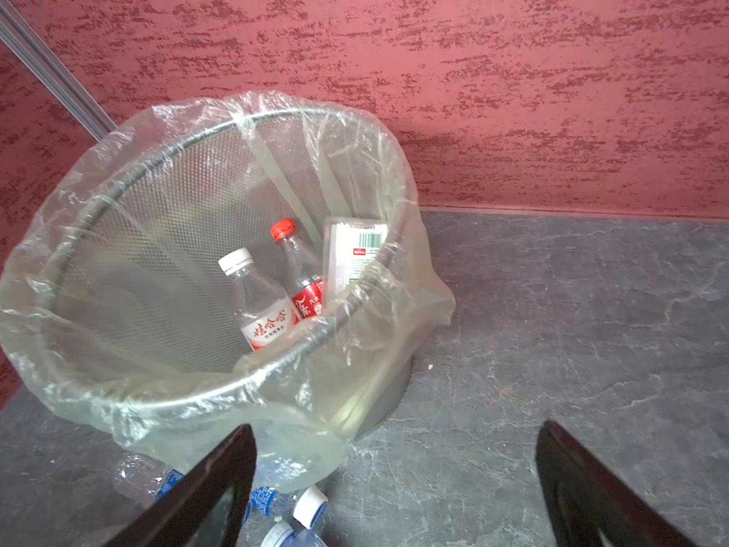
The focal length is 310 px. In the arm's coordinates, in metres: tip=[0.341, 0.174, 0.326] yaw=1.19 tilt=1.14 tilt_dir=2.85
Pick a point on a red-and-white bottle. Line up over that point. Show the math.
Red-and-white bottle: at (304, 286)
Where the gripper would land: (441, 500)
Error right in the image ≈ -0.135 m
Error up in the image ≈ 0.192 m
Image right, in the arm's axes = (cos(yaw), sin(yaw)) = (cos(1.19), sin(1.19)) = (0.372, 0.928)
Image up, in the arm's axes = (-sin(yaw), cos(yaw)) = (-0.928, 0.372)
Move = error right × image right + error up × image up = -0.135 × (0.372, 0.928) + 0.192 × (-0.928, 0.372) = (-0.228, -0.054) m
Target = tip + move = (0.341, 0.174) + (-0.228, -0.054) = (0.113, 0.120) m
Length of the move = √((-0.228)² + (-0.054)²) = 0.234 m
Lined up to begin with (within 0.02 m)? 0.234 ≥ 0.02, so no
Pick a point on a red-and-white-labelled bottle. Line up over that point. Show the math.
Red-and-white-labelled bottle: at (265, 314)
Where the gripper would land: (441, 500)
Error right in the image ≈ -0.164 m
Error up in the image ≈ 0.148 m
Image right, in the arm's axes = (cos(yaw), sin(yaw)) = (cos(1.19), sin(1.19)) = (0.372, 0.928)
Image up, in the arm's axes = (-sin(yaw), cos(yaw)) = (-0.928, 0.372)
Move = error right × image right + error up × image up = -0.164 × (0.372, 0.928) + 0.148 × (-0.928, 0.372) = (-0.198, -0.097) m
Target = tip + move = (0.341, 0.174) + (-0.198, -0.097) = (0.143, 0.077) m
Length of the move = √((-0.198)² + (-0.097)²) = 0.220 m
Lined up to begin with (within 0.02 m)? 0.220 ≥ 0.02, so no
